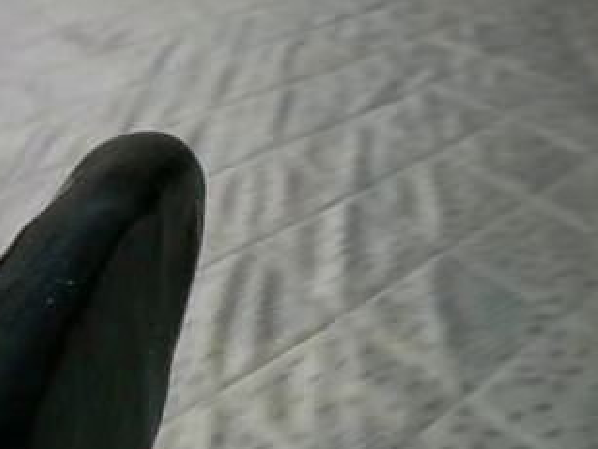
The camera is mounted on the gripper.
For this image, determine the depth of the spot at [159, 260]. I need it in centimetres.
8.9cm from the camera.

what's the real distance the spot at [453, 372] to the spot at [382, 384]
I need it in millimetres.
It's about 44mm.

